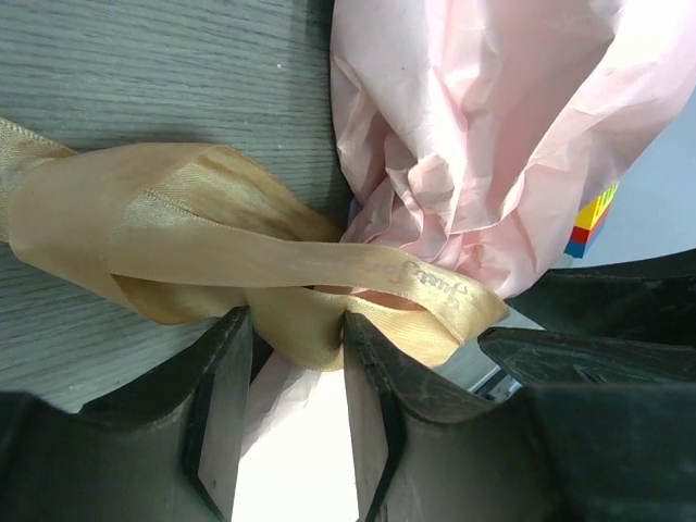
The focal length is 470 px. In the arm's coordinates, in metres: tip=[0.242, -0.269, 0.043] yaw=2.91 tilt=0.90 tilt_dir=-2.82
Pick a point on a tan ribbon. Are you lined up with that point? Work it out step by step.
Tan ribbon: at (163, 223)
Spot straight below the gripper: (293, 319)
Offset right in the image ≈ -0.035 m
Offset up in the image ≈ 0.040 m
Image right, in the arm's axes = (cos(yaw), sin(yaw)) = (cos(2.91), sin(2.91)) = (-0.973, 0.230)
Image up, in the arm's axes = (-sin(yaw), cos(yaw)) = (-0.230, -0.973)
Move = offset right × image right + offset up × image up = -0.035 × (-0.973, 0.230) + 0.040 × (-0.230, -0.973) = (0.025, -0.047) m
Goal = tip + move = (0.242, -0.269) + (0.025, -0.047) = (0.267, -0.316) m
Distance to move = √(0.025² + (-0.047)²) = 0.053 m
Lined up (within 0.02 m)? 0.053 ≥ 0.02, so no
